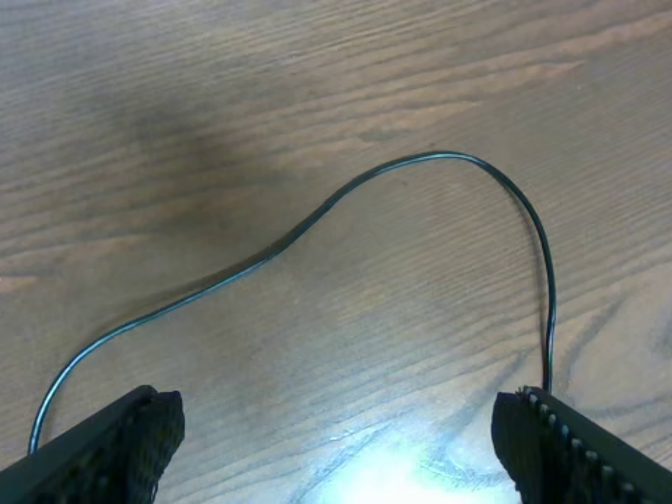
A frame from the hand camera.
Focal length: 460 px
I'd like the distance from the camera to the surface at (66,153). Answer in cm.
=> 31.9 cm.
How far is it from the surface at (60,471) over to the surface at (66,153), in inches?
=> Estimated: 12.4 in.
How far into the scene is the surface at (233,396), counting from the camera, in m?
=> Somewhere near 0.292 m.
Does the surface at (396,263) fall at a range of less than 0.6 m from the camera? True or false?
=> True.
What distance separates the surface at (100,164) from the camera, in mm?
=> Maybe 320 mm.
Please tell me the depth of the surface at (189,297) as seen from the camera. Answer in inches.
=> Roughly 11.9 in.
